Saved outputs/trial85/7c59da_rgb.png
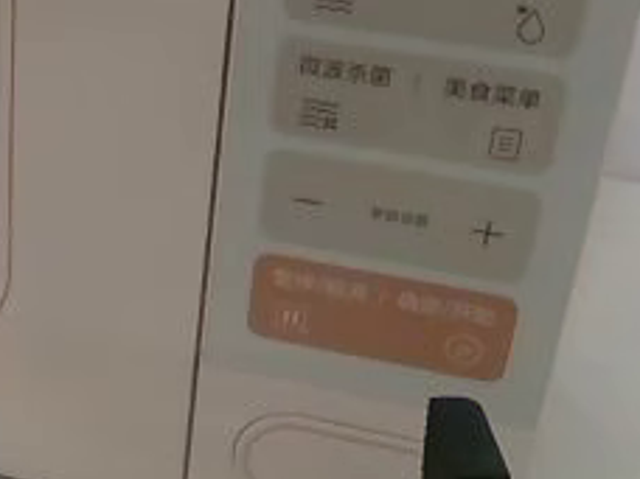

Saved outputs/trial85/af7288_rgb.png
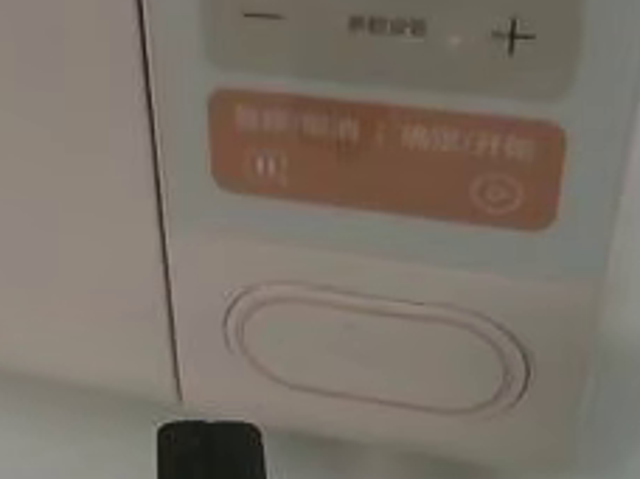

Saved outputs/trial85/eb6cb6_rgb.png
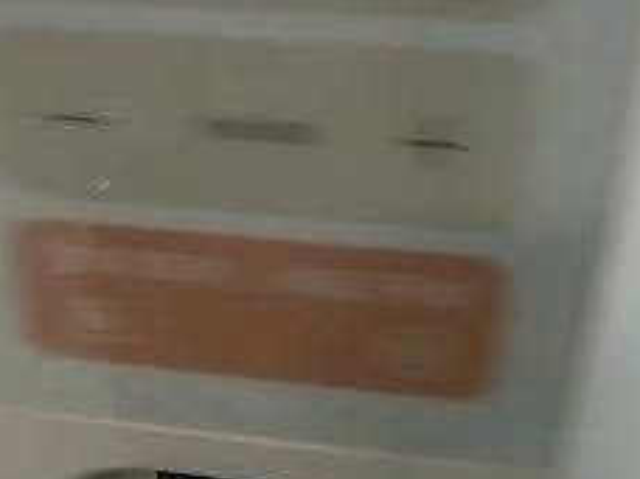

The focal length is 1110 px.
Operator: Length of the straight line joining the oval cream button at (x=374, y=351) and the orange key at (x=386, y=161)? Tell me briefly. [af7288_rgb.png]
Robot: Somewhere around 45 millimetres.
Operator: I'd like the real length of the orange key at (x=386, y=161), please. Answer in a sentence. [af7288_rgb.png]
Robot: My estimate is 59 millimetres.
